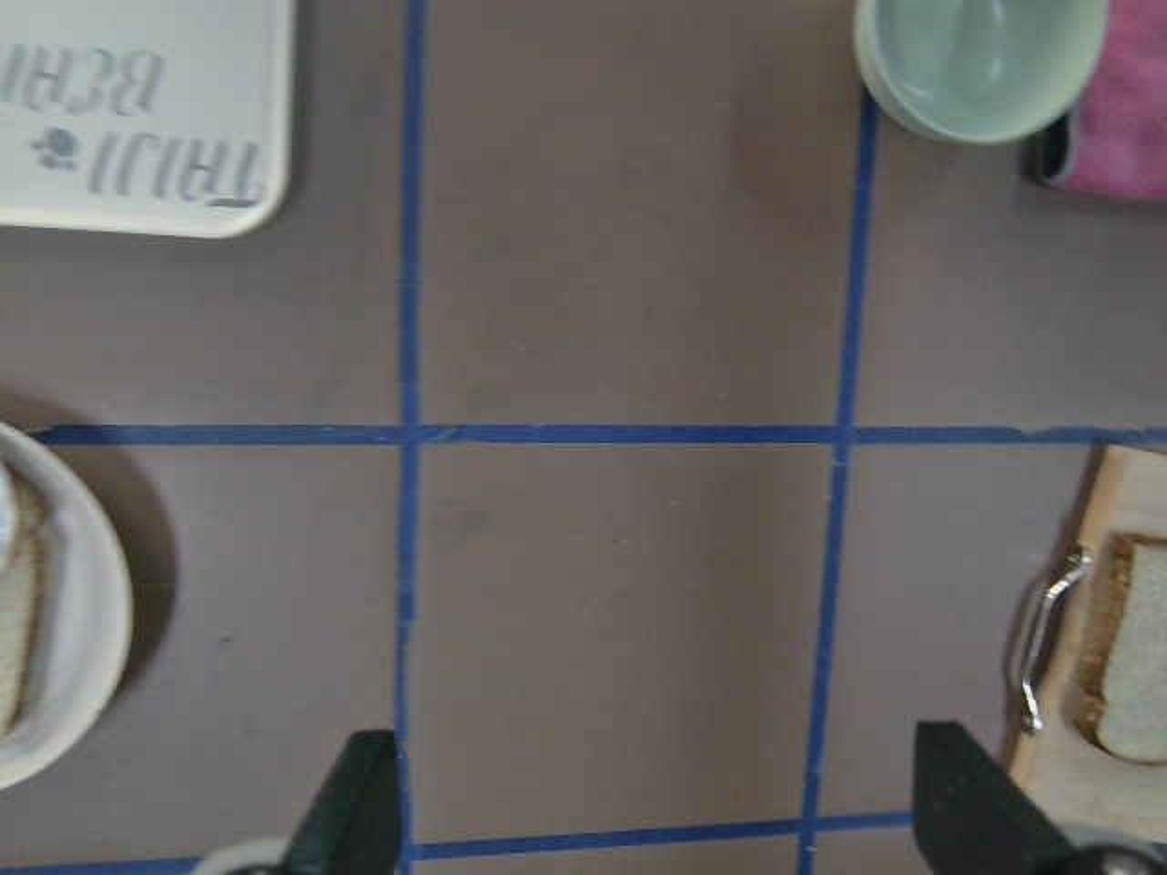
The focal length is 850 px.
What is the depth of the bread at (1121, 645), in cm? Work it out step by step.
Real size ≈ 13.4 cm
Edge pixels: (1121, 535), (1121, 757)
Apparent size = 757 − 535 = 222 px
Depth = focal length × real size / apparent size = 850 × 13.4 / 222 = 51.3 cm
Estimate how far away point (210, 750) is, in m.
0.456
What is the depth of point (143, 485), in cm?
43.0
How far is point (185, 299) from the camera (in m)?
0.418
